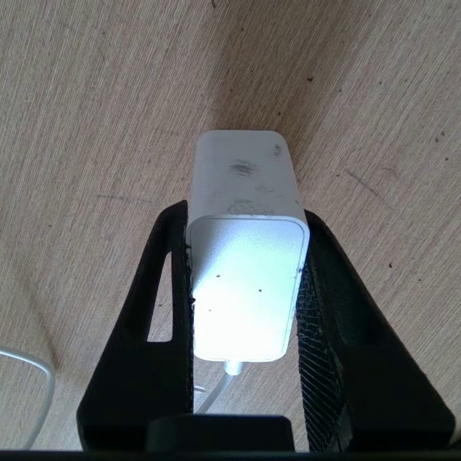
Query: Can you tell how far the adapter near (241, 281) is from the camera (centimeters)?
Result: Around 10.9 centimeters
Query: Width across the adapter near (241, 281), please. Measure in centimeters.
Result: Around 3.0 centimeters
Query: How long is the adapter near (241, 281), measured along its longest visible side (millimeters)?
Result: Around 70 millimeters
